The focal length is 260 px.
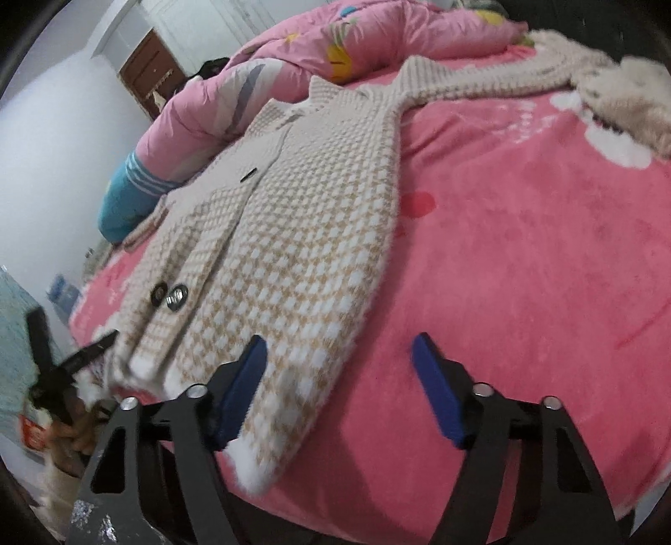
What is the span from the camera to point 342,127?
0.855ft

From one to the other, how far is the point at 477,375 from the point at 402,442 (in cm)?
4.6

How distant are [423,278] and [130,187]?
89.9cm

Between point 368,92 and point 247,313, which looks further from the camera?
point 368,92

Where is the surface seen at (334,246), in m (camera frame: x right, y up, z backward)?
(-0.006, 0.018, -0.163)

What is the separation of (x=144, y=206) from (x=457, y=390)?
0.973 metres

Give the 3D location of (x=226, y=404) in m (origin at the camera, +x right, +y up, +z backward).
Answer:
(-0.037, -0.040, -0.069)

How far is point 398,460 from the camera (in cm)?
9.4

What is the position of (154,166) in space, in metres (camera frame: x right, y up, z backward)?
(-0.569, 0.329, -0.581)

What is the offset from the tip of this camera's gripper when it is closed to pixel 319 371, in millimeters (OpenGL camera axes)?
(-12, -9, 10)

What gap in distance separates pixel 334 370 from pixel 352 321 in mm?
26

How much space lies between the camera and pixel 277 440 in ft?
0.338

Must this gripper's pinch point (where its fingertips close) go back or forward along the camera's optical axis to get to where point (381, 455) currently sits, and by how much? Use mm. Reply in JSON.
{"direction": "back", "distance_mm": 31}

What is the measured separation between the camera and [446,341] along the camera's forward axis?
0.390 ft

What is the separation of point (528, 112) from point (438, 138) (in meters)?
0.136

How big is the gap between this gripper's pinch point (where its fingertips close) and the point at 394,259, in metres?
0.064

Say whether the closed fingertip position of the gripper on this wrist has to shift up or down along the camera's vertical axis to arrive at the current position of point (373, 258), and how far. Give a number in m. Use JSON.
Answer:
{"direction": "up", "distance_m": 0.046}

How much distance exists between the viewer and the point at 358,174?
0.626 ft

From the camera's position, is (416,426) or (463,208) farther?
(463,208)

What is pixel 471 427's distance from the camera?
58 mm

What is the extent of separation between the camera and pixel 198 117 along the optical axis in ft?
1.818

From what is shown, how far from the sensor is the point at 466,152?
19.2 cm

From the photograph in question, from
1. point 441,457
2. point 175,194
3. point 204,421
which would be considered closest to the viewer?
point 204,421

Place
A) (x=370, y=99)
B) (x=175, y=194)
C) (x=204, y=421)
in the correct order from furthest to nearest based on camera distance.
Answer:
(x=175, y=194)
(x=370, y=99)
(x=204, y=421)

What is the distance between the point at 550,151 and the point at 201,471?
28.5cm

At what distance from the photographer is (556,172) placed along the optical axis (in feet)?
0.458

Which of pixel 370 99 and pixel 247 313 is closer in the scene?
pixel 247 313
